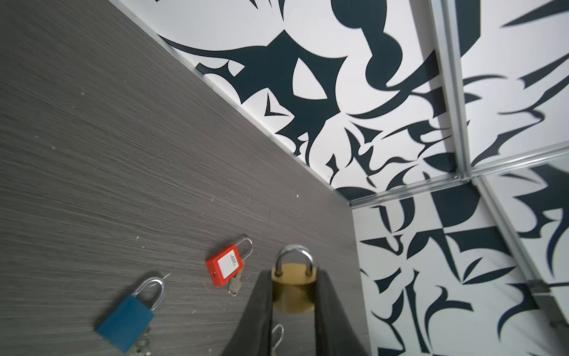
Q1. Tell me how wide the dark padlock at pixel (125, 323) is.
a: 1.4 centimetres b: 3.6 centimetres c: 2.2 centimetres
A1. b

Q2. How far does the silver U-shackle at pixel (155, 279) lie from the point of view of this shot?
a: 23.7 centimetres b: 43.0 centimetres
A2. a

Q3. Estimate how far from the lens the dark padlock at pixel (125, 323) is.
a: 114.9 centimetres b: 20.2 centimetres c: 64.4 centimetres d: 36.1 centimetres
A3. b

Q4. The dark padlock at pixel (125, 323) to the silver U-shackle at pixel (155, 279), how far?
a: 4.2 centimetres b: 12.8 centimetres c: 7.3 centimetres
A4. a

